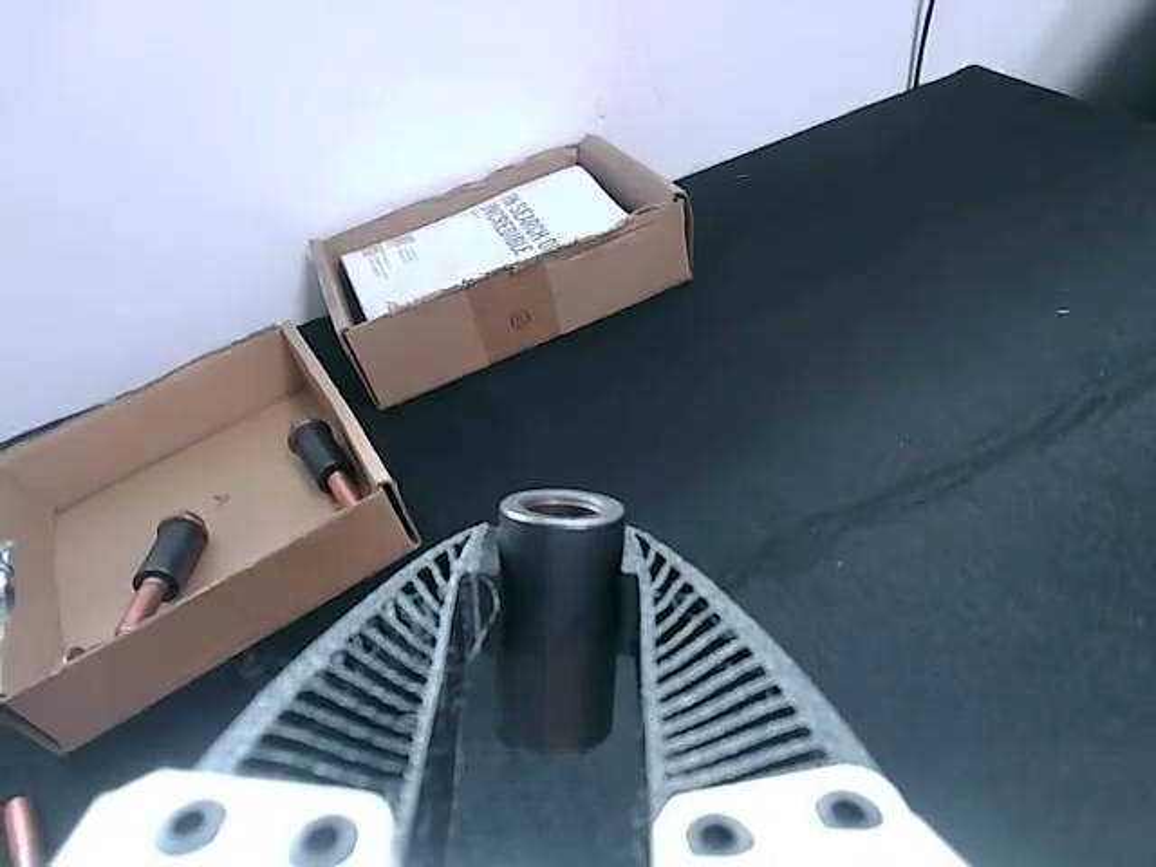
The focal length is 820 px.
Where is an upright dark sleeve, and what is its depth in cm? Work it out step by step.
Pixel: (557, 624)
Endpoints: (503, 620), (622, 620)
Size in the image = 622 - 503 = 119 px
Actual size ~ 1.9 cm
Distance from the camera = focal length * actual size / size in the image = 820 * 1.9 / 119 = 13.1 cm
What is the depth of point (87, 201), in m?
0.42
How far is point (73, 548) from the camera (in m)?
0.39
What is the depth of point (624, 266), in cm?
44.0
